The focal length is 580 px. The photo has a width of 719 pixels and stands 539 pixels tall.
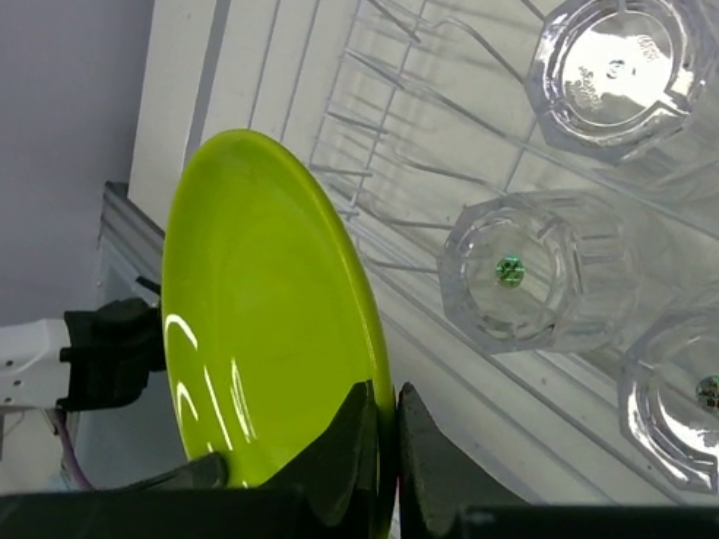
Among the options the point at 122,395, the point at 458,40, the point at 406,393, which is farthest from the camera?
the point at 122,395

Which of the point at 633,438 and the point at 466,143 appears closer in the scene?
the point at 633,438

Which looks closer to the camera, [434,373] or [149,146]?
[434,373]

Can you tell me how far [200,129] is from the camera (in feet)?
2.00

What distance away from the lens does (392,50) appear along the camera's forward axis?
0.42 metres

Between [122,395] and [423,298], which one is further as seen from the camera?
[122,395]

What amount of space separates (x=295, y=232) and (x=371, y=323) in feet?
0.23

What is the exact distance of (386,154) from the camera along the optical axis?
16.88 inches

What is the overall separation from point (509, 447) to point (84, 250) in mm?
649

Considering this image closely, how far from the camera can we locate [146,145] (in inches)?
27.60

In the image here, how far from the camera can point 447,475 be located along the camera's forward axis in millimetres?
83

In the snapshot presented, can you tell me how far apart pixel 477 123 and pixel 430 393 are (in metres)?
0.19

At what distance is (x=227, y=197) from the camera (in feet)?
0.66

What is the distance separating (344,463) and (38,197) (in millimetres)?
753

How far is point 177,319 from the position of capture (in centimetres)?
23.3

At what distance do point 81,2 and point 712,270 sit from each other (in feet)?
2.22

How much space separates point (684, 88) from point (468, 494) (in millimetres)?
169

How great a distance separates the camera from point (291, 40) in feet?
1.64

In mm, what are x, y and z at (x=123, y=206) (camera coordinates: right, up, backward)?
(-295, 78, -741)

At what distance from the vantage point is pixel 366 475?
0.283ft

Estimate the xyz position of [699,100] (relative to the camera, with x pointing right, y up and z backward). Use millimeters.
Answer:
(110, 55, -183)

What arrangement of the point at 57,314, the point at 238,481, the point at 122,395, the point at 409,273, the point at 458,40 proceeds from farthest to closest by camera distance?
1. the point at 57,314
2. the point at 122,395
3. the point at 409,273
4. the point at 458,40
5. the point at 238,481

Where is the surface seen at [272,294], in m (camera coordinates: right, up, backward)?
(-0.030, -0.009, -0.200)
